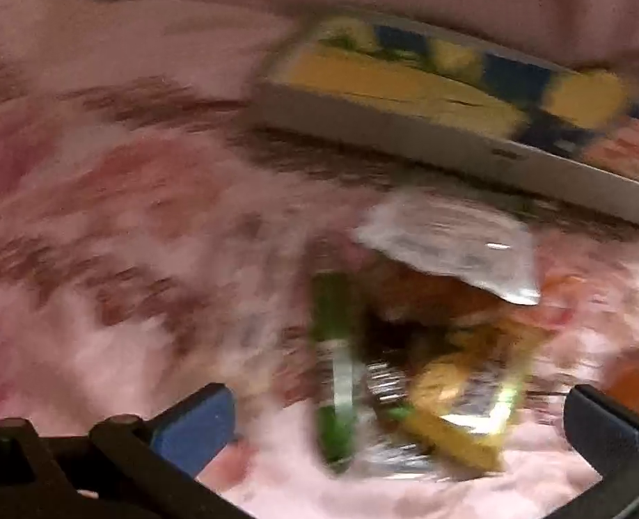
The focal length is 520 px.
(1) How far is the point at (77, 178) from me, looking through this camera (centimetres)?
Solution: 34.3
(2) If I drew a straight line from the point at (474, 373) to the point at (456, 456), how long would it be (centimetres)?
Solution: 4.7
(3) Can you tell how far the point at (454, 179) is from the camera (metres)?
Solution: 0.374
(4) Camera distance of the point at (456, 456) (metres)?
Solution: 0.219
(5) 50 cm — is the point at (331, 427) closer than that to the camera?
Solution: Yes
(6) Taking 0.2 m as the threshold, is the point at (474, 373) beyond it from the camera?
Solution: Yes
